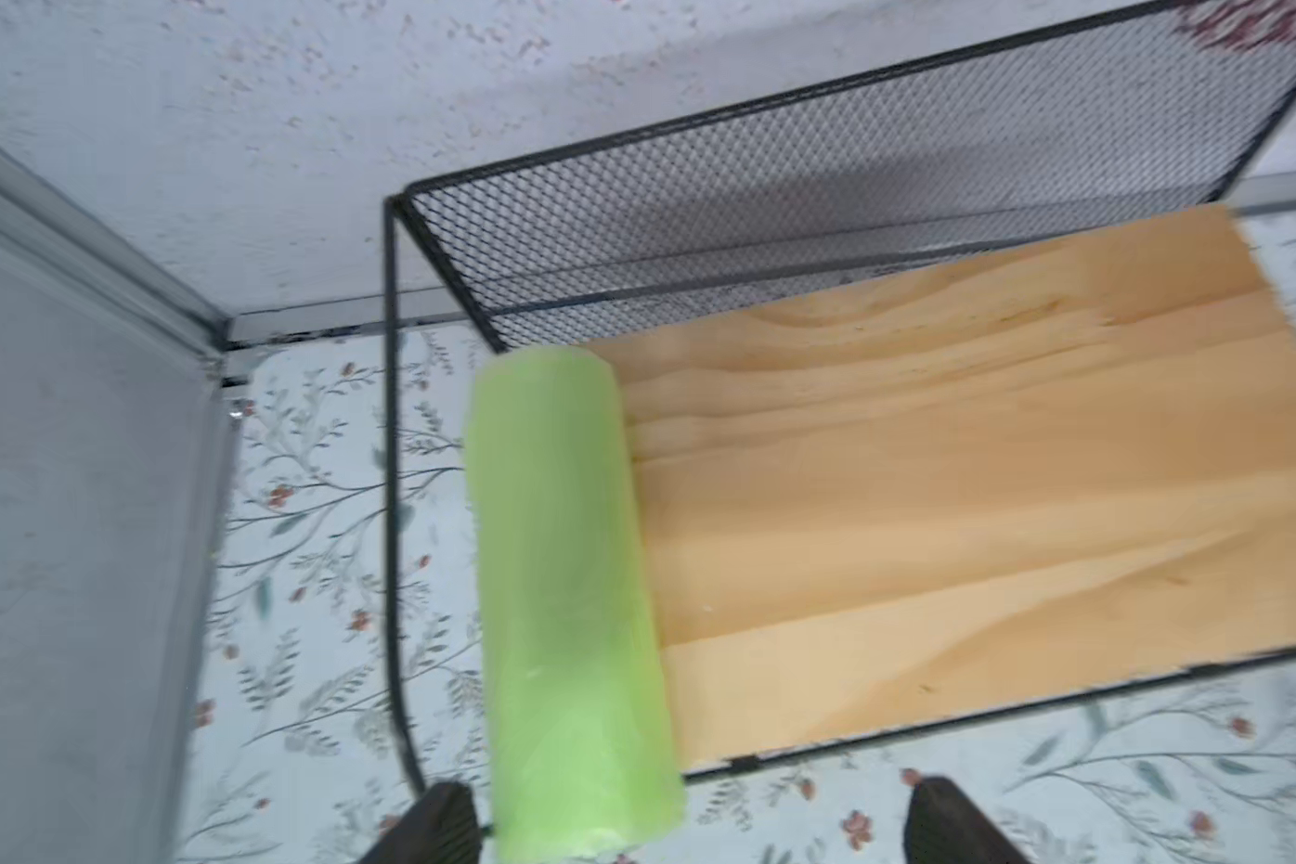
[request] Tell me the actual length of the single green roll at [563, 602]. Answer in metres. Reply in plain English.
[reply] The estimate for the length of the single green roll at [563, 602] is 0.134 meters.
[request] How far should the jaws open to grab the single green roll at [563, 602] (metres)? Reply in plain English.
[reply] The width of the single green roll at [563, 602] is 0.049 meters.
